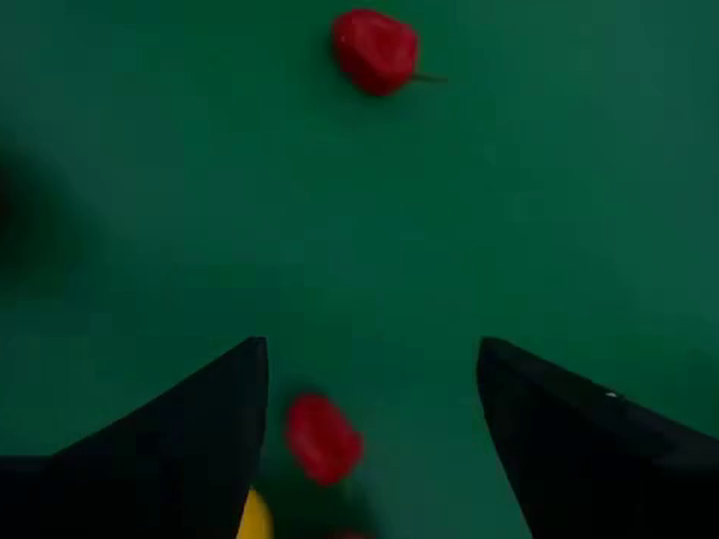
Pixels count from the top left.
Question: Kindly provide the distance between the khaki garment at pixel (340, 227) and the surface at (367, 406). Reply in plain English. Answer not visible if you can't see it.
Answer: not visible

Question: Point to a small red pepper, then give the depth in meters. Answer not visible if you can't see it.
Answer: (324, 437), 0.187 metres

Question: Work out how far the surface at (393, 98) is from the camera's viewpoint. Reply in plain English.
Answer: I'd say 0.220 metres.

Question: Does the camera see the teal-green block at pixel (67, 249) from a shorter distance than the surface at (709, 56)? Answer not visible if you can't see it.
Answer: not visible

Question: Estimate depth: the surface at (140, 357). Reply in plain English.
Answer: About 0.195 metres from the camera.

